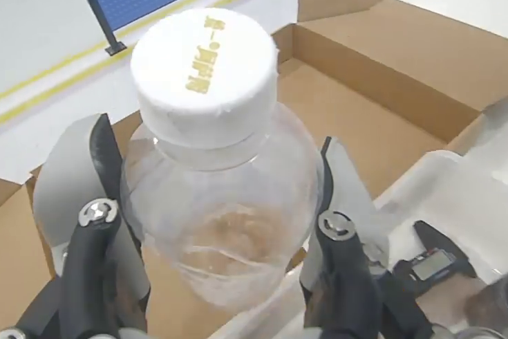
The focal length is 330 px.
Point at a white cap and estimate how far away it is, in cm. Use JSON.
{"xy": [206, 68], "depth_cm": 7.7}
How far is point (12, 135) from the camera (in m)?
1.920
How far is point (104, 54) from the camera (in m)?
2.317
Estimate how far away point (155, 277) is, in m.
0.381
